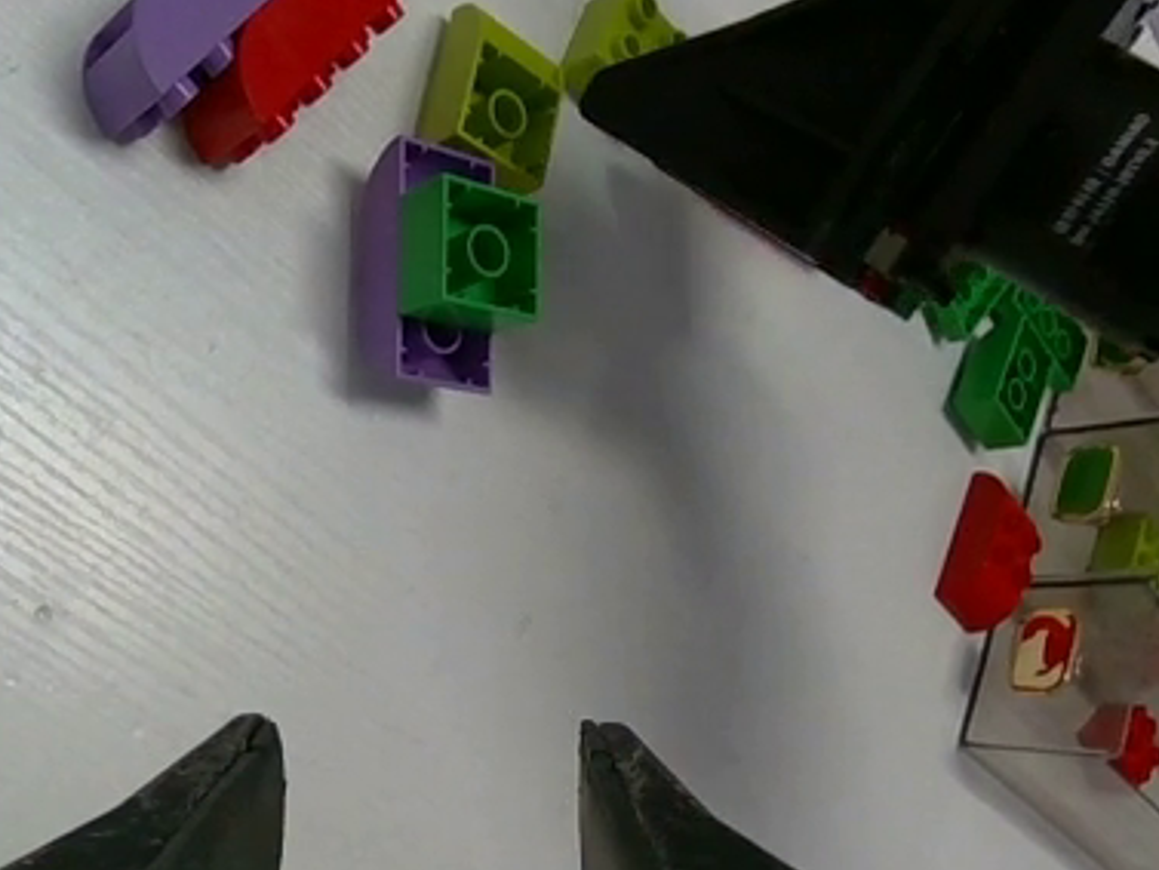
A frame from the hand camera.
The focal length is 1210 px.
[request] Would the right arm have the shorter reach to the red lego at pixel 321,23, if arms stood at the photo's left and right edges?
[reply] no
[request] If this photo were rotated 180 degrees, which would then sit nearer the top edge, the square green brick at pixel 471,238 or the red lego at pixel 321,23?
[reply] the square green brick
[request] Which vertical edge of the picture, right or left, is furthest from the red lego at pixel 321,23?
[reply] right
